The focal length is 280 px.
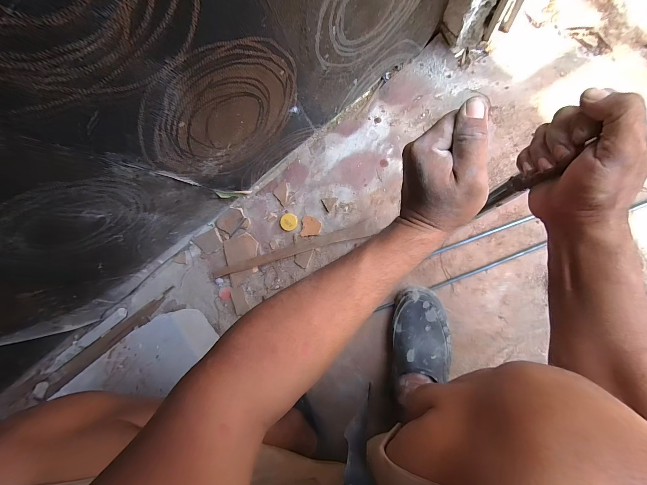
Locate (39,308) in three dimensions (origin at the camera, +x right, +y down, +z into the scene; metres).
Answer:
(-0.585, 0.135, 0.570)

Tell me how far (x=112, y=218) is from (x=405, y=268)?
47.2 centimetres

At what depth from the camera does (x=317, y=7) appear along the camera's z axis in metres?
0.350

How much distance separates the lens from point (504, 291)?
0.537 metres

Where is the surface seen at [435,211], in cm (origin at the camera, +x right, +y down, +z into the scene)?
(10.8, -2.9, 26.6)

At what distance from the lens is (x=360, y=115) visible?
23.78 inches

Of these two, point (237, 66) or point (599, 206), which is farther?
point (237, 66)

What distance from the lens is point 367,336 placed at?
1.965ft

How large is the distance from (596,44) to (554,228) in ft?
1.686

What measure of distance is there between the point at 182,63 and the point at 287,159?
0.342 meters

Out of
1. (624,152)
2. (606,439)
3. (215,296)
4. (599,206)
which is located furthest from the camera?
(215,296)

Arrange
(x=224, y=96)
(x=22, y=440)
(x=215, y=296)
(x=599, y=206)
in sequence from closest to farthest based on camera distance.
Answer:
(x=599, y=206), (x=22, y=440), (x=224, y=96), (x=215, y=296)

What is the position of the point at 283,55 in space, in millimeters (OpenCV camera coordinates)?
(-55, -258, 382)

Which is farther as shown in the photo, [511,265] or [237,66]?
[511,265]

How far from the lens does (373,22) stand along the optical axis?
16.86 inches

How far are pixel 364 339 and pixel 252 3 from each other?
22.80 inches

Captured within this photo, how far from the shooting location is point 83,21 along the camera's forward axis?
226mm

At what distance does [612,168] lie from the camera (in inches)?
8.87

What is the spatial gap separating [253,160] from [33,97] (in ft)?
1.118

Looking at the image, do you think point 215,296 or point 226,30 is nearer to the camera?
point 226,30

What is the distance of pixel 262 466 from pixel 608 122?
0.521 meters

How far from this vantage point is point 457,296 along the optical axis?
1.831 ft

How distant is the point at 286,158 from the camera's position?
64.0cm
